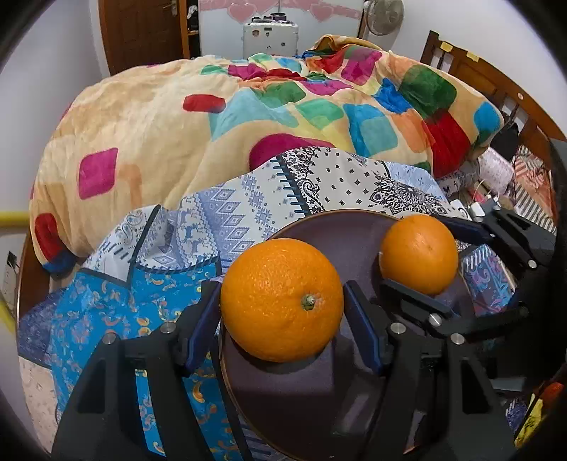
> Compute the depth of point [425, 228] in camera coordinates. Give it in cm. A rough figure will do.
13cm.
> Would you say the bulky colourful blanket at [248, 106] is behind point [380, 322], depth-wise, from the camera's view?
Yes.
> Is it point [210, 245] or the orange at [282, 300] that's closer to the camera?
The orange at [282, 300].
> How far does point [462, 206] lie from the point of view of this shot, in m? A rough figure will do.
0.48m.
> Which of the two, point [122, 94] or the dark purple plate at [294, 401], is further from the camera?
Point [122, 94].
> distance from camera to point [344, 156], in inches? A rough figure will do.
11in.
